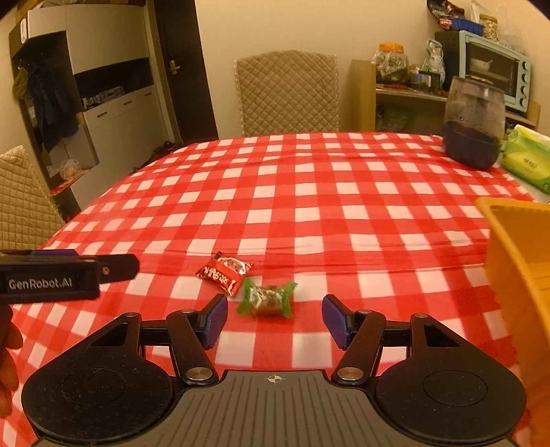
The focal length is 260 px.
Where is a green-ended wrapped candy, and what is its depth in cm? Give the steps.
Pixel: (269, 299)
Opposite edges: (241, 296), (292, 300)
Span in the image = √((292 - 241)² + (300 - 296)²) = 51 px
True span ≈ 4.0 cm
Depth = focal length · true span / span in the image = 260 · 4.0 / 51 = 20.4 cm
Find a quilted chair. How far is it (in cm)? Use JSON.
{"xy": [287, 93], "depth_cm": 95.0}
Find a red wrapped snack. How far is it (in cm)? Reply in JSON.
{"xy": [224, 272], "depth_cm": 21.8}
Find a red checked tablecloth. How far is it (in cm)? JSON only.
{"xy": [309, 206], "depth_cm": 30.2}
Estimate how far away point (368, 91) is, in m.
0.81
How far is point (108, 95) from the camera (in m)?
1.87
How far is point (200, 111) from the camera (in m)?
2.72
